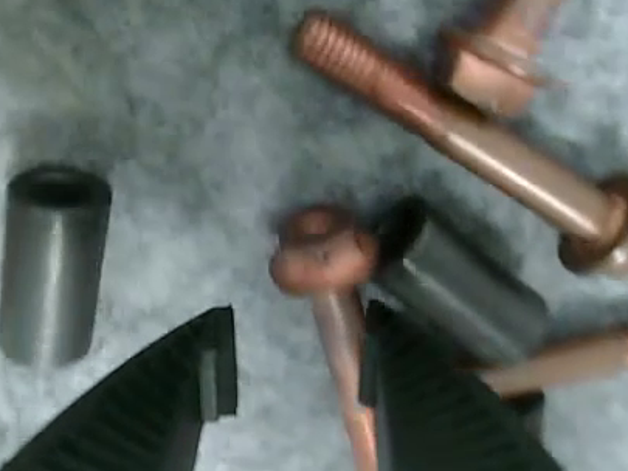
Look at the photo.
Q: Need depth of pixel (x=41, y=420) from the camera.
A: 15.7 cm
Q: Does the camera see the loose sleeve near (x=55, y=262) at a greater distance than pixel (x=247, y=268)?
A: no
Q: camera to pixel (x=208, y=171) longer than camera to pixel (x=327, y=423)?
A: no
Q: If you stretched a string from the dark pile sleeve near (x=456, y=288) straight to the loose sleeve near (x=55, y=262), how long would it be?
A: 7.2 cm
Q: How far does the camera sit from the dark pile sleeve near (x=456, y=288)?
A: 12.9 cm
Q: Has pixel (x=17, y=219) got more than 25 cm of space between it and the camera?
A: no
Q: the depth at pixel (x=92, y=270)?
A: 12.6 cm
